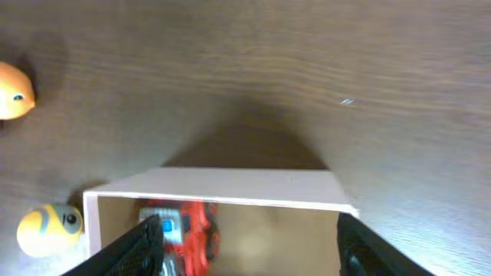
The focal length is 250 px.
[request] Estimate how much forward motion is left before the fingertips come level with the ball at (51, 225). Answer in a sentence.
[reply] I'd say 5.0 inches.
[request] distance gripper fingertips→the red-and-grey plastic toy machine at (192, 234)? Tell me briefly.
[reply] Roughly 5.7 inches.
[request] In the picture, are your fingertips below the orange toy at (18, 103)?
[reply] Yes.
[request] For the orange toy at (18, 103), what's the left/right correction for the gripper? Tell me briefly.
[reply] Maybe 10.1 inches left.
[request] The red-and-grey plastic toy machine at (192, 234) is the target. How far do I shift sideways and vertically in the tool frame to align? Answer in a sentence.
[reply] It's 1.8 inches left and 3.9 inches down.
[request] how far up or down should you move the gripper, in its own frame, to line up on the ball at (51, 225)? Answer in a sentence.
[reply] Go 4.9 inches down.
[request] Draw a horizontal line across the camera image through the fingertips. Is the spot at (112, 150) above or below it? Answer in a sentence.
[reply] The spot at (112, 150) appears above the fingertips in the camera image.
